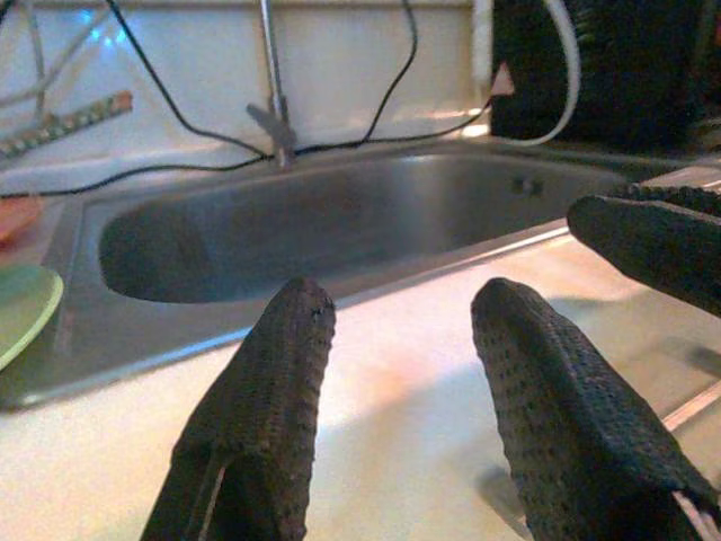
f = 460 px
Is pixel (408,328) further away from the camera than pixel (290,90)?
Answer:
Nope
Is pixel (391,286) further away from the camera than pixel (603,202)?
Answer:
Yep
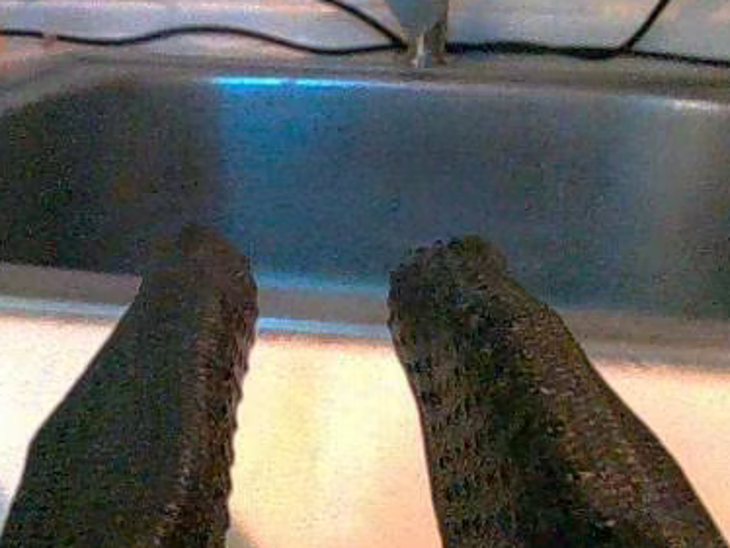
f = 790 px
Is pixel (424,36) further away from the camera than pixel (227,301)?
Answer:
Yep
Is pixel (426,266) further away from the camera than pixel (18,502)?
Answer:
Yep
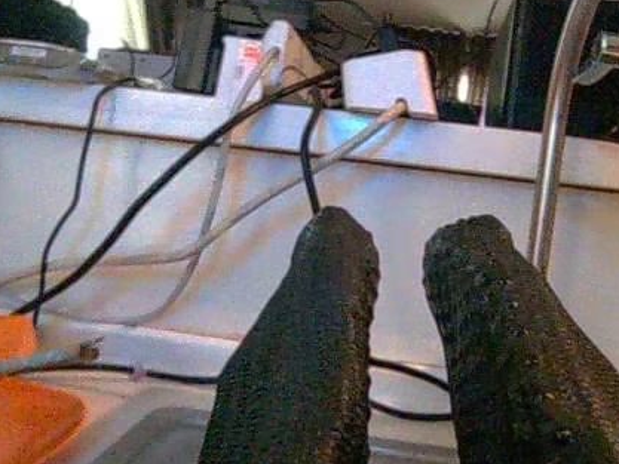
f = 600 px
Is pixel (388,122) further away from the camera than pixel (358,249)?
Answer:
Yep
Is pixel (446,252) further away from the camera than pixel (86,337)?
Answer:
Nope
